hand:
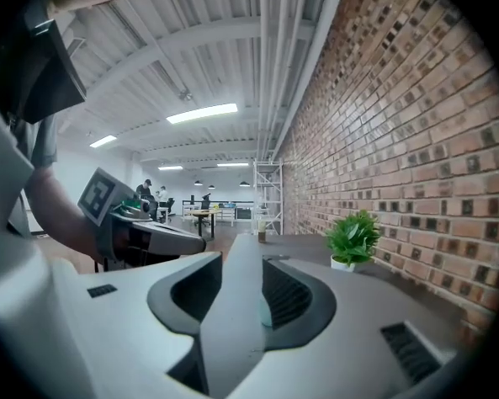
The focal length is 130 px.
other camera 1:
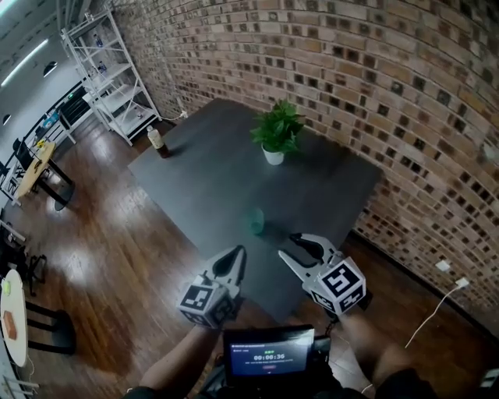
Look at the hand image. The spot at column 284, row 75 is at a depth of 3.5 ft.
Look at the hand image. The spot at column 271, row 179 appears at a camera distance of 12.1 ft.
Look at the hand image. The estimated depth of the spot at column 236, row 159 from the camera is 15.1 ft.
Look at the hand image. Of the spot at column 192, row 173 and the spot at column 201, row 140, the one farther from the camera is the spot at column 192, row 173.
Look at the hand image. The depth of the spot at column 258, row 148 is 11.3 ft.
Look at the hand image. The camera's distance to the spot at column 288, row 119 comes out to 6.4 ft.
